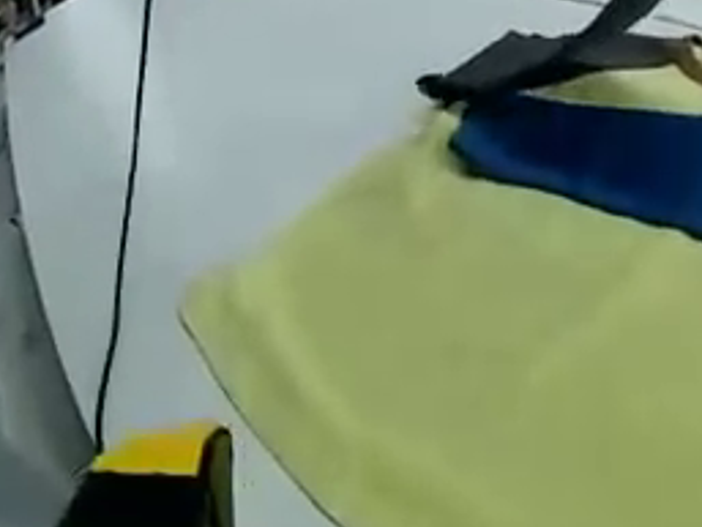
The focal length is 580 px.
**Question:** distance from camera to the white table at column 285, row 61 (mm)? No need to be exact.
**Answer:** 585

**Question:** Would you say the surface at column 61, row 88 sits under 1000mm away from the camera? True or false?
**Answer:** True

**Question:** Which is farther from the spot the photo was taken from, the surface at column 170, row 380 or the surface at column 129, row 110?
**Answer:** surface at column 129, row 110

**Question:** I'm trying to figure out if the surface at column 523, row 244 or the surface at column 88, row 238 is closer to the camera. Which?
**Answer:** surface at column 523, row 244

